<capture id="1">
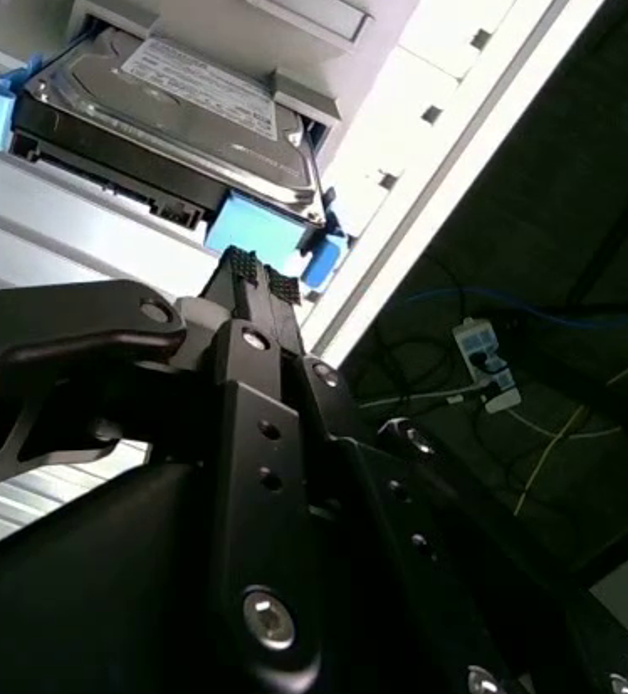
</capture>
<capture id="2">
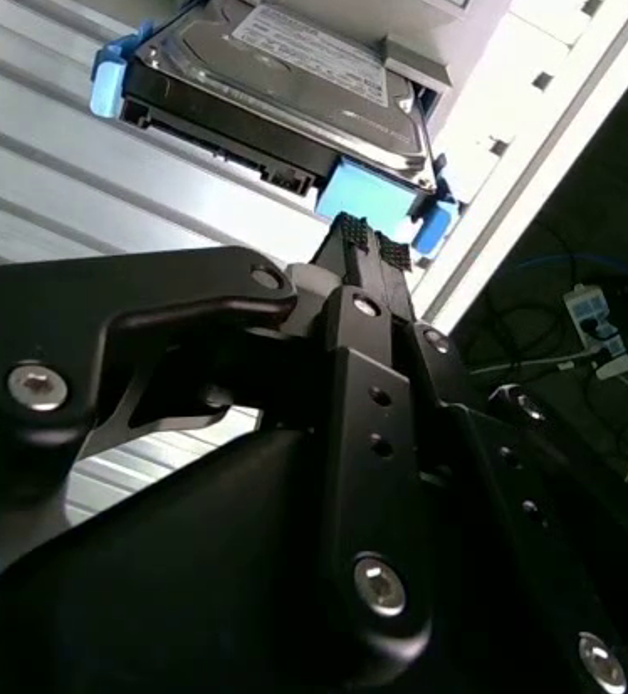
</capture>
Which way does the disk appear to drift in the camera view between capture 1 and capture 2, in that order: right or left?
right
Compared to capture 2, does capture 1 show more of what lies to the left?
no
